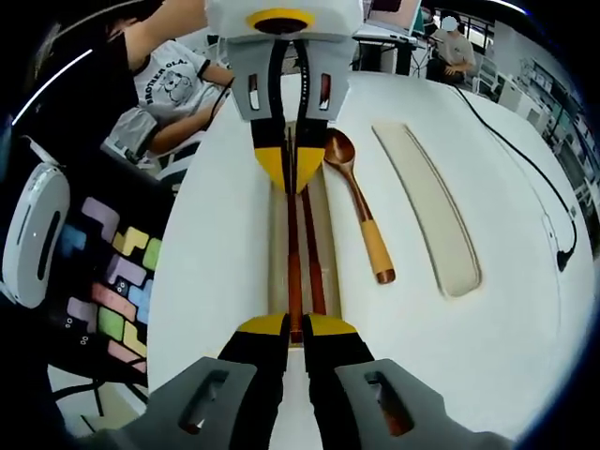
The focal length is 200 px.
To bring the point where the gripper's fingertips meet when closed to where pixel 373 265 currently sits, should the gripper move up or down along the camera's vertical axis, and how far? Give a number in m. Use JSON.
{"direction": "up", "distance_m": 0.022}

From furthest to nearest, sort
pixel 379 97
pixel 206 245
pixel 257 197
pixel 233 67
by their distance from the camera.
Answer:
pixel 379 97
pixel 257 197
pixel 206 245
pixel 233 67

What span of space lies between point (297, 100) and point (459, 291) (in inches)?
14.22

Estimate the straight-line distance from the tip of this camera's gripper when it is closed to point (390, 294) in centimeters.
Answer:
6.3

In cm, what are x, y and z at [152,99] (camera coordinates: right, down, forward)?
(-43.5, -37.3, 37.8)

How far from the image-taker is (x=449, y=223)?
0.158 m

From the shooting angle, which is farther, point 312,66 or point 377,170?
point 377,170

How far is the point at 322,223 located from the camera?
0.176 meters

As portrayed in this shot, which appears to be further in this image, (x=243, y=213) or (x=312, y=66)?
(x=243, y=213)

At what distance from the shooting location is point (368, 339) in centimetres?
12.4

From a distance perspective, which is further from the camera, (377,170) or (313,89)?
(377,170)

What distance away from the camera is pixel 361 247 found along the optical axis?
6.36 inches

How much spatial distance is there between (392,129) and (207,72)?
0.733 m

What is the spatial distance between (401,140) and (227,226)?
242mm

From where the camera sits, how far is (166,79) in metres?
0.393

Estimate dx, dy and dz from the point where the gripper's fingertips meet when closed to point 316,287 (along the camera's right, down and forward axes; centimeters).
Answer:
(0.3, -0.7, 1.8)

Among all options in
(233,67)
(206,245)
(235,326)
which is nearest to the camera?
(233,67)

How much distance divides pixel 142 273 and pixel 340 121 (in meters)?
0.340

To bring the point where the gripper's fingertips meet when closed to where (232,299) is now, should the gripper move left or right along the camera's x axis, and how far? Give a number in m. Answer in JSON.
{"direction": "left", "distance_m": 0.067}

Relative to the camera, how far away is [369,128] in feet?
0.783

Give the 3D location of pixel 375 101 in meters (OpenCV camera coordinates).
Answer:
(0.136, -0.215, 0.278)

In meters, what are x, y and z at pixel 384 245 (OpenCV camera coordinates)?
(0.073, 0.017, 0.155)

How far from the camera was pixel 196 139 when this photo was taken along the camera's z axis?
49.0 cm

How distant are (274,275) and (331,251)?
5.1 cm

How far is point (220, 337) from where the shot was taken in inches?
5.39

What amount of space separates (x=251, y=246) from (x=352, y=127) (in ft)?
0.678

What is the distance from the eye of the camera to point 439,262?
14.3cm
